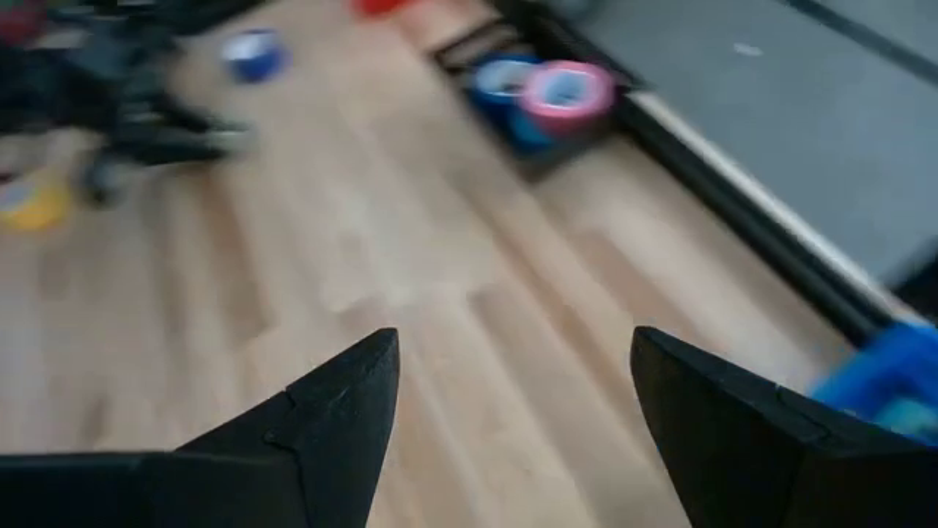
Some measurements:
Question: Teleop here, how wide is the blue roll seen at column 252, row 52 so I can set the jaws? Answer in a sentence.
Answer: The physical width of the blue roll seen at column 252, row 52 comes out to 6.3 centimetres.

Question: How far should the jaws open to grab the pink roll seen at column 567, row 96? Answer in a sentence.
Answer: The breadth of the pink roll seen at column 567, row 96 is about 7.0 centimetres.

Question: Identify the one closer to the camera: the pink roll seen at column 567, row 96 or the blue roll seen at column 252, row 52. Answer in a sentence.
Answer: In the comparison between the pink roll seen at column 567, row 96 and the blue roll seen at column 252, row 52, the closer to the camera is the pink roll.

